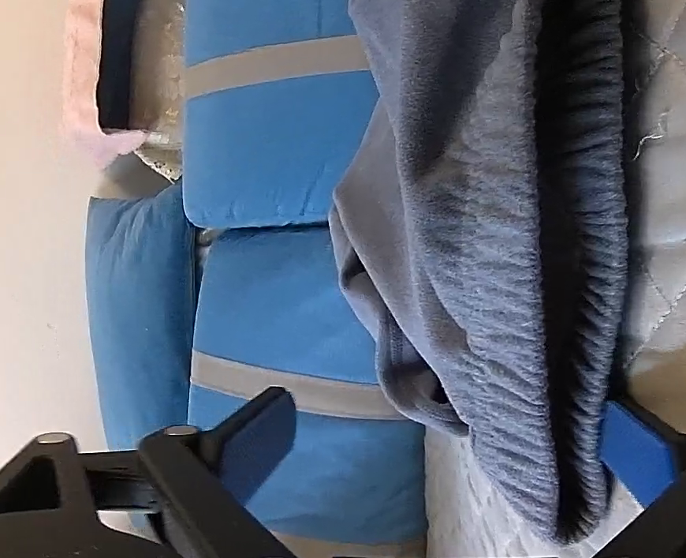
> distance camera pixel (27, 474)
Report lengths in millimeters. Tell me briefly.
Depth: 85 millimeters.
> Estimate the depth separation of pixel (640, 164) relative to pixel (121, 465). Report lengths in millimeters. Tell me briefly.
About 36 millimeters.
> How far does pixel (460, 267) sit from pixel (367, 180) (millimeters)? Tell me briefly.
Roughly 193 millimeters in a straight line.
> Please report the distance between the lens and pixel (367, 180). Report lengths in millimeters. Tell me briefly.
The depth is 337 millimeters.
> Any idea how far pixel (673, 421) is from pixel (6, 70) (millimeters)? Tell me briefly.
~1294 millimeters
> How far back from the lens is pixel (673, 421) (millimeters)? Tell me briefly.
Roughly 121 millimeters.
